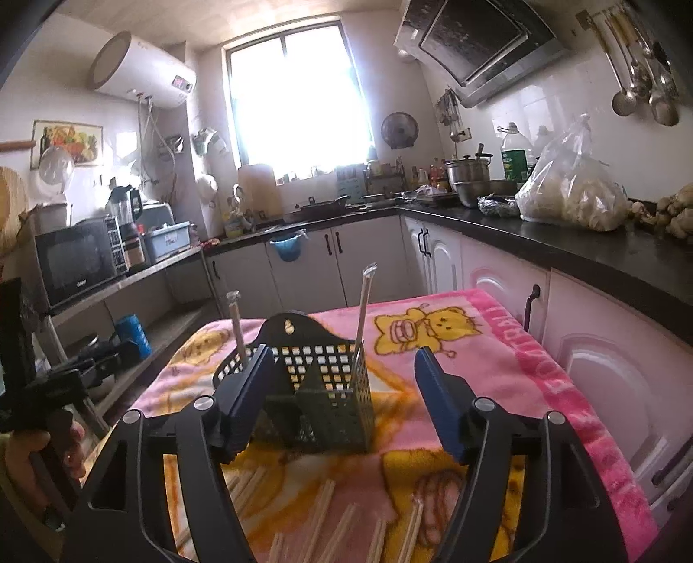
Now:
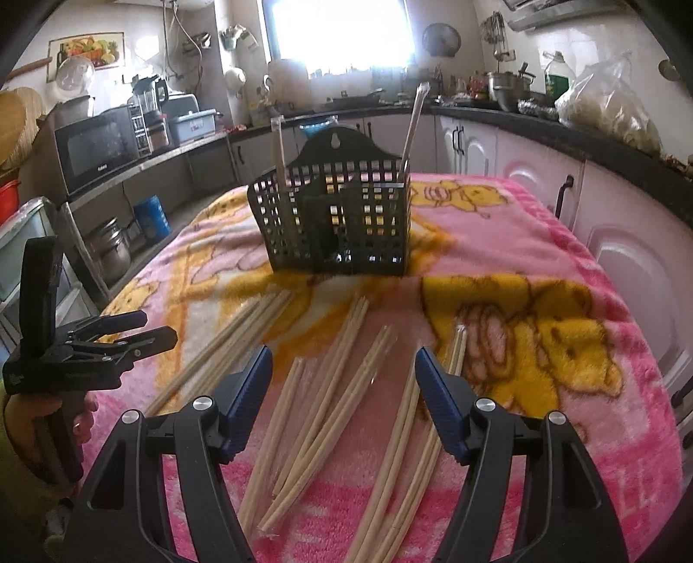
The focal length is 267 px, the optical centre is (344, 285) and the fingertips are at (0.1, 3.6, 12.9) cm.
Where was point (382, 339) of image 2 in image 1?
[347, 517]
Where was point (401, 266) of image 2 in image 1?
[362, 445]
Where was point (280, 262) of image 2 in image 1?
[253, 436]
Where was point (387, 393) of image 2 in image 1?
[353, 562]
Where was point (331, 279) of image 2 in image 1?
[301, 459]
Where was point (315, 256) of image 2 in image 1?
[284, 436]
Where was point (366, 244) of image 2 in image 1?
[328, 431]
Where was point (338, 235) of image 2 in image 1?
[301, 421]
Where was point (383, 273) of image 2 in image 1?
[347, 451]
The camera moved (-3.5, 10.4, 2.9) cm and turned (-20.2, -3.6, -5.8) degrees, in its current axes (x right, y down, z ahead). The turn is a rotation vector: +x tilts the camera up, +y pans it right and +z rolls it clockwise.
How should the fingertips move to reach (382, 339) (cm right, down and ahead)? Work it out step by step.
Match in image 1: (347, 517)
Lens distortion: too large to triangulate
Depth ≈ 22.8 cm
Right of the camera = (x - centre x) × depth / focal length = (382 - 344) × 22.8 / 267 = 3.2 cm
Down from the camera = (y - centre y) × depth / focal length = (339 - 285) × 22.8 / 267 = 4.6 cm
From the fingertips = (right, down, depth) - fingertips = (3.2, 4.6, 22.8) - (0.1, 3.6, 12.9) = (3.1, 1.0, 9.9) cm
If I closed now, would that point be between the fingertips? no
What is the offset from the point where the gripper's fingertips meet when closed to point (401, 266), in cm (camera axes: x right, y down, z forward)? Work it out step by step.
Match in image 1: (362, 445)
Lens distortion: too large to triangulate
Depth ≈ 28.1 cm
Right of the camera = (x - centre x) × depth / focal length = (401 - 344) × 28.1 / 267 = 6.0 cm
Down from the camera = (y - centre y) × depth / focal length = (266 - 285) × 28.1 / 267 = -2.0 cm
From the fingertips = (right, down, depth) - fingertips = (6.0, -2.0, 28.1) - (0.1, 3.6, 12.9) = (5.9, -5.6, 15.2) cm
If I closed now, would that point be between the fingertips? no
